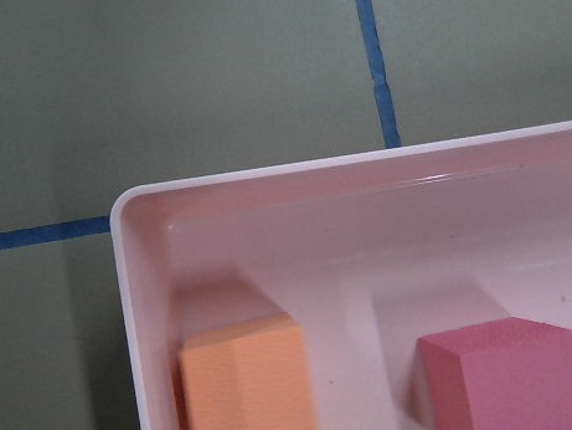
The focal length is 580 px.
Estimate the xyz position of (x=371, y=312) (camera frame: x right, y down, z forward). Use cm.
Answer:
(5.2, 5.9, 35.2)

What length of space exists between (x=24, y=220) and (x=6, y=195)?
0.061ft

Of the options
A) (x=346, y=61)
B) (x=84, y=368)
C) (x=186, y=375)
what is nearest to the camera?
(x=186, y=375)

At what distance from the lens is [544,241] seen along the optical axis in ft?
1.196

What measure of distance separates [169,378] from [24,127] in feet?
0.582

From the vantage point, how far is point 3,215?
34.2 cm

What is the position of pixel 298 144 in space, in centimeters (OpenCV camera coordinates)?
(0.8, -4.4, 35.9)

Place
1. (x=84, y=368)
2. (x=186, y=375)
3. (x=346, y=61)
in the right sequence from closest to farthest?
(x=186, y=375), (x=84, y=368), (x=346, y=61)

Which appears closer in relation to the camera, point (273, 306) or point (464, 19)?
point (273, 306)

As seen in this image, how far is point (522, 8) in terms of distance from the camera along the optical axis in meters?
0.378

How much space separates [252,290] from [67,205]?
123 millimetres

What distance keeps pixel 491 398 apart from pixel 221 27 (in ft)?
0.860

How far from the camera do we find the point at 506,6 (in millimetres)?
377

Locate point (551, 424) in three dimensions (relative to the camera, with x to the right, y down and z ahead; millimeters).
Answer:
(133, 105, 295)

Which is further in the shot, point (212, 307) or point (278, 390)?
point (212, 307)

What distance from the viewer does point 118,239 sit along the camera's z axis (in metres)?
0.249

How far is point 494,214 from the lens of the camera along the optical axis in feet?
1.191

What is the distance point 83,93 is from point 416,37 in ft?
0.696

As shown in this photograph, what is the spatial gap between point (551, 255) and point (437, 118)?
11.0 centimetres

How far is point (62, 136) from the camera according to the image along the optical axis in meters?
0.348

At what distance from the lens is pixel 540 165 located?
0.368 metres

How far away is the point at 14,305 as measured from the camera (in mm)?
339
